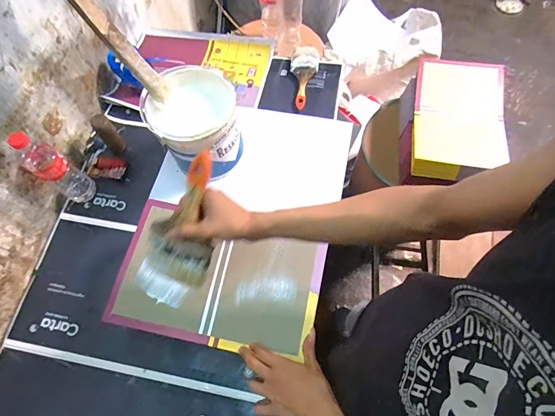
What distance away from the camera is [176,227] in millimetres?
478

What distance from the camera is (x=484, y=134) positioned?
3.271ft

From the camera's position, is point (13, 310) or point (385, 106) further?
point (385, 106)

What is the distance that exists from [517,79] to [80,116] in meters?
2.627

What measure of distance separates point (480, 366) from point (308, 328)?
310 mm

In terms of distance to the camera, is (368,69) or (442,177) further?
(368,69)

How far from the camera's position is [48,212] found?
80.4 centimetres

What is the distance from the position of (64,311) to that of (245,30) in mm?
1159

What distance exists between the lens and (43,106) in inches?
29.83

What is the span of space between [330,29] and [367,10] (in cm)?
20.4

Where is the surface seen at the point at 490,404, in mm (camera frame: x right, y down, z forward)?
(168, 155, 270)

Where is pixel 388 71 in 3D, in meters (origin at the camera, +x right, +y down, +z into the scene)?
(0.449, -0.551, 1.385)

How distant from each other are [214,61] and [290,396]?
88.4cm

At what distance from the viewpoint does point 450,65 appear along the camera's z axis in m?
1.031

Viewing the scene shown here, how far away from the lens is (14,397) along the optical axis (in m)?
0.681

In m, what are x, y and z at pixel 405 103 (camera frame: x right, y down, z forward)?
(0.432, -0.353, 1.156)

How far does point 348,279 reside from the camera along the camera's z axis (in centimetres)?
153.0

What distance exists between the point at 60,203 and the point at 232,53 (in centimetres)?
60.5

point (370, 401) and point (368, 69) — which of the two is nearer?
point (370, 401)

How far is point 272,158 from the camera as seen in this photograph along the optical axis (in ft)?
3.211

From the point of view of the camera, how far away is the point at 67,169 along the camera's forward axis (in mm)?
736

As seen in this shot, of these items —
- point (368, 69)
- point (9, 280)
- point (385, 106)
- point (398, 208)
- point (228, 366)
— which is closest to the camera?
point (398, 208)

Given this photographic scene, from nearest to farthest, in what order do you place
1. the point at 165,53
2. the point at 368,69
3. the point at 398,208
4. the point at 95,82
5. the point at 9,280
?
the point at 398,208 → the point at 9,280 → the point at 95,82 → the point at 165,53 → the point at 368,69
